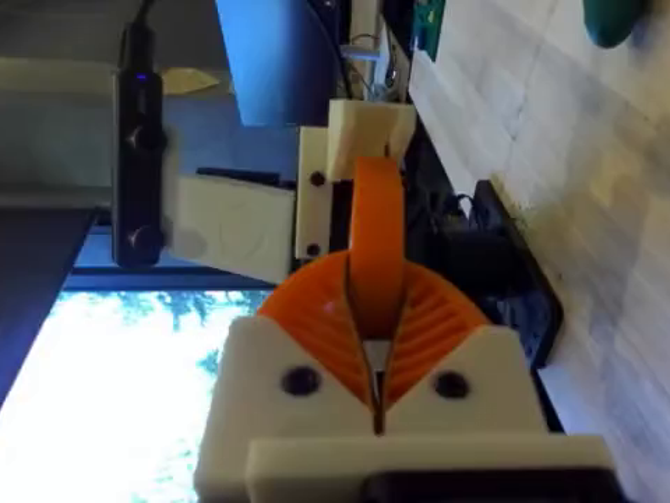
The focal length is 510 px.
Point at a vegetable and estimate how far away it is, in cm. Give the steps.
Pixel: (610, 21)
Endpoints: (585, 24), (639, 24)
Size in the image = 639 - 585 = 54 px
Real size ≈ 2.9 cm
Depth = focal length * real size / size in the image = 510 * 2.9 / 54 = 27.4 cm
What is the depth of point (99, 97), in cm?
297.9
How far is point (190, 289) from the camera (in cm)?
341.5
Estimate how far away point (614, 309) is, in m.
0.32
